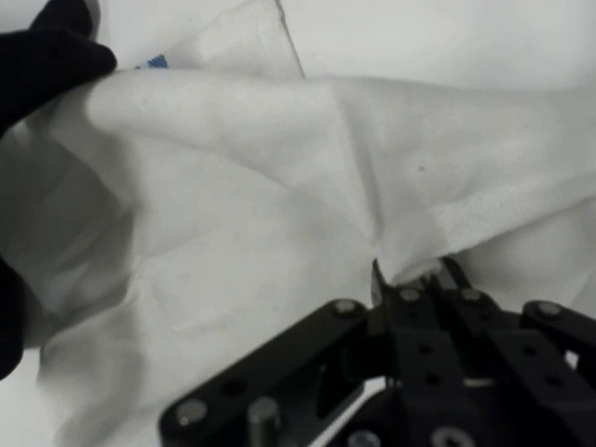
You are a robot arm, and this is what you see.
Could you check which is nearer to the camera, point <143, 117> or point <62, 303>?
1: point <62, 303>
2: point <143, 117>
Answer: 2
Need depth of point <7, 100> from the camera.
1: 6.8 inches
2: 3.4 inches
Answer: 1
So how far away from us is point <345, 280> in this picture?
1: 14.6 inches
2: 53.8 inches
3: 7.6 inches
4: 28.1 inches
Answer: 3
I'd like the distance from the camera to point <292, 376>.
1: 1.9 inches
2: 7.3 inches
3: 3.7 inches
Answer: 3
